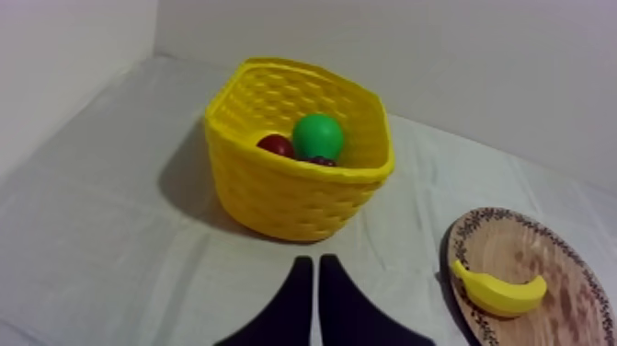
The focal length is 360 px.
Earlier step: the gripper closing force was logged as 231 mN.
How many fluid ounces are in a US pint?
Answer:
16 fluid ounces
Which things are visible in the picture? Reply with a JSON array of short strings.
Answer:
["yellow basket", "green round object", "dark red round object", "brown plate with patterned rim", "toy banana", "black gripper fingers", "pale tabletop", "white wall"]
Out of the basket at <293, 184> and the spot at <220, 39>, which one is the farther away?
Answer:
spot at <220, 39>
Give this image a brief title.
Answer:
Yellow basket and patterned plate on a table
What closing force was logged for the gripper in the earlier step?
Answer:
The logged closing force was 231 mN.
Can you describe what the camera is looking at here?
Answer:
A yellow container holding a round green item and some dark red ones stands on a pale, slightly creased surface. To the right, a yellow fruit lies on a round brown plate with a dark patterned rim. Two dark gripper fingers show at the bottom edge, and pale walls are behind.
